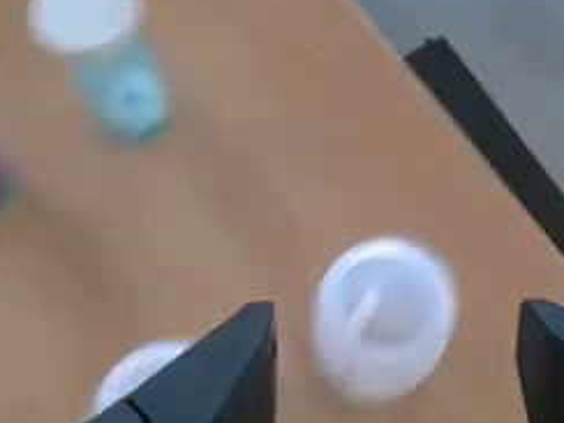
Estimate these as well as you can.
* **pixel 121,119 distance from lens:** 23.4 centimetres.
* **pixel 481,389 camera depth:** 21.4 centimetres.
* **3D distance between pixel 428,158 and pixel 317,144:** 3.6 centimetres.
